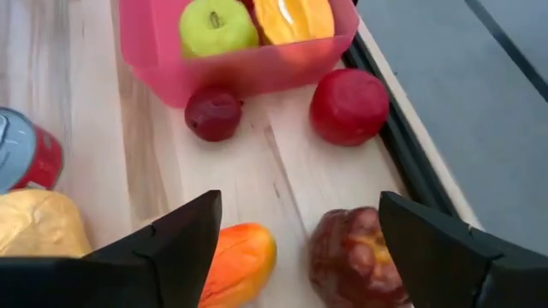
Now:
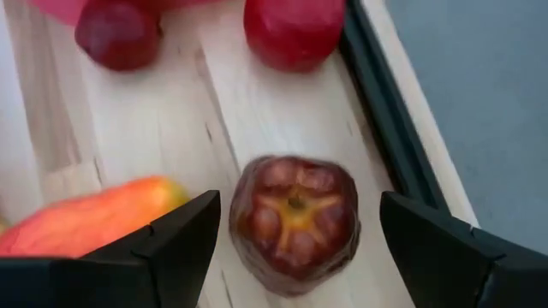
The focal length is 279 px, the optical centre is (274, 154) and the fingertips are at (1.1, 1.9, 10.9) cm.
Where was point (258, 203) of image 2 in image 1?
[354, 241]
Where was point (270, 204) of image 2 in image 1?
[364, 242]
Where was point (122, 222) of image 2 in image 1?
[231, 258]
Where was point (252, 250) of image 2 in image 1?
[342, 283]
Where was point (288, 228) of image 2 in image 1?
[379, 260]
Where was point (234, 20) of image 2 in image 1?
[296, 106]
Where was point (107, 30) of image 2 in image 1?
[211, 111]
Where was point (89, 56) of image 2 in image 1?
[192, 130]
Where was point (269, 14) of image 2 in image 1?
[335, 102]
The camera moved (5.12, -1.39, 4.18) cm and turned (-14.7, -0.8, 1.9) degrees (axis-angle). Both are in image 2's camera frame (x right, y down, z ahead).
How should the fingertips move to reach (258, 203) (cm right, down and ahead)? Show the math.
Same point in image 1: (354, 241)
Lens distortion: small
Without the rotation = (354, 241) rotated by (14.7, 0.8, -1.9) degrees = (356, 164)
Disparity in x = 356 - 258 = 98 px
Pixels from centre = 356 - 274 = 82 px
Depth = (focal length · move right - pixels from centre · move ahead) / disparity = (279 · 5.12 - 82 · 4.18) / 98 = (1428.48 - 342.76) / 98 = 1085.72 / 98 = 11.1 cm
Right of the camera = (x - centre x) · depth / focal length = (258 - 274) · 11.1 / 279 = -0.6 cm
Down from the camera = (y - centre y) · depth / focal length = (203 - 154) · 11.1 / 279 = 1.9 cm
From the fingertips = (right, down, depth) - fingertips = (-0.6, 1.9, 11.1) - (1.1, 1.9, 10.9) = (-1.7, 0.0, 0.2) cm
Would the fingertips close on that exact spot? yes
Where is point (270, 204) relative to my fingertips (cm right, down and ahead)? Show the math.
Same point in image 1: (364, 242)
Lens distortion: small
Without the rotation = (364, 242) rotated by (14.7, 0.8, -1.9) degrees = (366, 165)
Disparity in x = 366 - 270 = 96 px
Pixels from centre = 366 - 274 = 92 px
Depth = (focal length · move right - pixels from centre · move ahead) / disparity = (279 · 5.12 - 92 · 4.18) / 96 = (1428.48 - 384.56) / 96 = 1043.92 / 96 = 10.9 cm
Right of the camera = (x - centre x) · depth / focal length = (270 - 274) · 10.9 / 279 = -0.2 cm
Down from the camera = (y - centre y) · depth / focal length = (204 - 154) · 10.9 / 279 = 2.0 cm
From the fingertips = (right, down, depth) - fingertips = (-0.2, 2.0, 10.9) - (1.1, 1.9, 10.9) = (-1.3, 0.1, 0.0) cm
Would the fingertips close on that exact spot? yes
